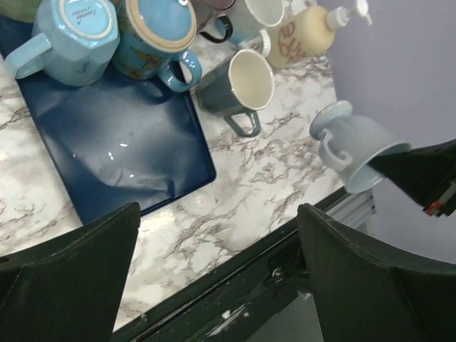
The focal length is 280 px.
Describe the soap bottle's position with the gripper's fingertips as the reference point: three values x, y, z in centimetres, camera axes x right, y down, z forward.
(13.6, -25.3, 31.8)
